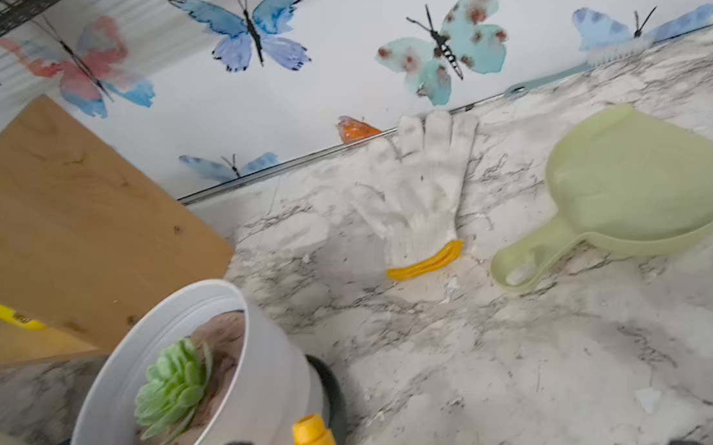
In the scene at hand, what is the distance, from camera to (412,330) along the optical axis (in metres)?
0.356

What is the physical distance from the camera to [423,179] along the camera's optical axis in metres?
0.437

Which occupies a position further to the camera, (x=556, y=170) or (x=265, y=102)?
(x=265, y=102)

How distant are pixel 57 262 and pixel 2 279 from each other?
34 millimetres

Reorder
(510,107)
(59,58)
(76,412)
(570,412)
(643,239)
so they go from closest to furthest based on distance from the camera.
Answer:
(570,412) → (643,239) → (510,107) → (76,412) → (59,58)

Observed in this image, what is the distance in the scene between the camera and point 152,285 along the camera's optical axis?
46.5 centimetres

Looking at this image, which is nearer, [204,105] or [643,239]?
[643,239]

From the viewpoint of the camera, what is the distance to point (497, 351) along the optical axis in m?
0.306

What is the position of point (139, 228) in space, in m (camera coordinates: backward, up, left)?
(-0.463, -0.005, 0.196)

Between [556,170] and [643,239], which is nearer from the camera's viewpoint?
[643,239]

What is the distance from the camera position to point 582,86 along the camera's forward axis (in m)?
0.410

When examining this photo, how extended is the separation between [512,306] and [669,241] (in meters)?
0.118

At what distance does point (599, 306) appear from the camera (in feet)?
0.921

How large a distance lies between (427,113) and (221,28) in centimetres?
24.7

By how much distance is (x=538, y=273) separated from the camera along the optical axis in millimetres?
283

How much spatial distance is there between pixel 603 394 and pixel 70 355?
461 mm

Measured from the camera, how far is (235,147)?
65.8 cm

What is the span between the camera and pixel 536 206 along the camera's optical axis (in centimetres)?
35.6

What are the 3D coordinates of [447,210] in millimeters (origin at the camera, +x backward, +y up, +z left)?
(-394, 10, -86)

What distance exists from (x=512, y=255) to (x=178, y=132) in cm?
52.2

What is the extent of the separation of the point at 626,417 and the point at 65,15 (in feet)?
2.190

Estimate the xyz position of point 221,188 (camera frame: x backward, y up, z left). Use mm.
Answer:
(-707, 47, 190)

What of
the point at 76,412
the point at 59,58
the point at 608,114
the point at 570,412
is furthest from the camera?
the point at 59,58
